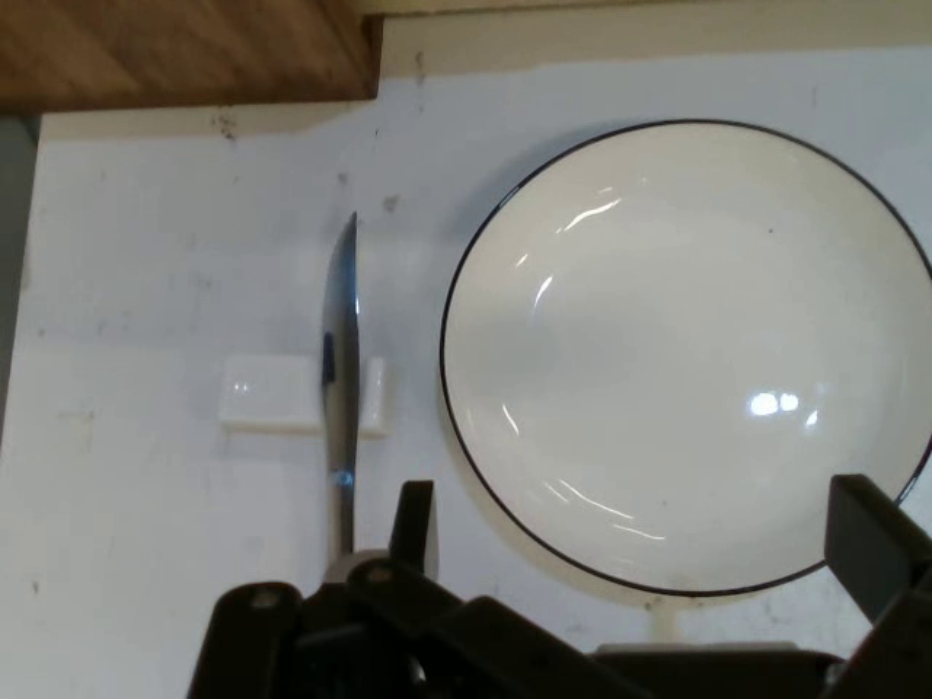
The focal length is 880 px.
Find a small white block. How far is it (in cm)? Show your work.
Position in the image: (270, 393)
Edge pixels: (222, 394), (319, 394)
Size in the image = 319 - 222 = 97 px
True size ≈ 4.3 cm
Depth = focal length × true size / size in the image = 880 × 4.3 / 97 = 39.0 cm
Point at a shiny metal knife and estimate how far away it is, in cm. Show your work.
Position in the image: (341, 302)
Edge pixels: (322, 386), (358, 386)
Size in the image = 358 - 322 = 36 px
True size ≈ 1.5 cm
Depth = focal length × true size / size in the image = 880 × 1.5 / 36 = 36.7 cm
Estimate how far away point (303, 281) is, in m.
0.40
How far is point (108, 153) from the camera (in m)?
0.43
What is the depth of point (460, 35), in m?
0.41
